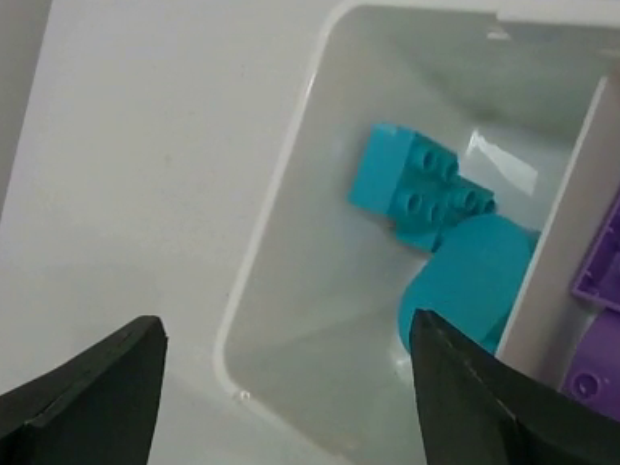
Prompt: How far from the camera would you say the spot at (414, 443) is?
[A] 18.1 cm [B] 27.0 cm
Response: [B]

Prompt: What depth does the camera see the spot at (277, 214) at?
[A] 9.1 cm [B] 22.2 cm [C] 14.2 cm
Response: [B]

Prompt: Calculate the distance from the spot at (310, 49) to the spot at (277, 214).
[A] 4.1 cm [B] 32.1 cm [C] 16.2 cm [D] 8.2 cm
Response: [C]

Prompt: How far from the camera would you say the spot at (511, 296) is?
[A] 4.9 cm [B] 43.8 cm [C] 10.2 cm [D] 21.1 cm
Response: [D]

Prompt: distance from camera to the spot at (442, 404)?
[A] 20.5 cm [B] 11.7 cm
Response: [B]

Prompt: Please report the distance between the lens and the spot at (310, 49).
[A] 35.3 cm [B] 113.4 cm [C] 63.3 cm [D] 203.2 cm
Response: [A]

